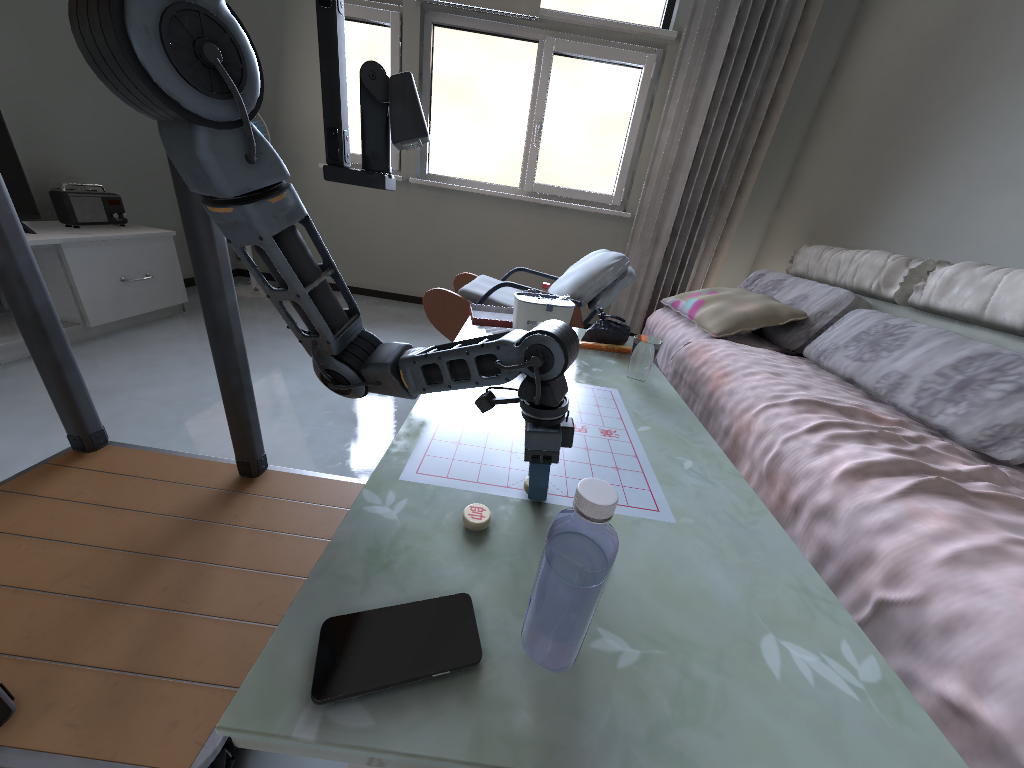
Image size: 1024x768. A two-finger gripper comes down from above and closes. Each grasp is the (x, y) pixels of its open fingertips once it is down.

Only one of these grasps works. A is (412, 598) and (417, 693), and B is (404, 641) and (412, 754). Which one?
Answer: A

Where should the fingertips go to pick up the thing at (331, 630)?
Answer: [[400, 598], [402, 695]]

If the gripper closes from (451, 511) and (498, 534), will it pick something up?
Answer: Yes

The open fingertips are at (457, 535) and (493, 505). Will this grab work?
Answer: No

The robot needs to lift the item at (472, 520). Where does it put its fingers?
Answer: [[458, 504], [495, 536]]

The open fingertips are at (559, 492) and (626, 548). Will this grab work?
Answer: Yes

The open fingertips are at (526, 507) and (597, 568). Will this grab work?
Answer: No

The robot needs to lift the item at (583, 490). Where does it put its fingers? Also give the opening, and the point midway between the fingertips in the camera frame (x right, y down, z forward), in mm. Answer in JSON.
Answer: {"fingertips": [[558, 506], [621, 532]], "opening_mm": 55, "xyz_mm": [65, 114, 310]}

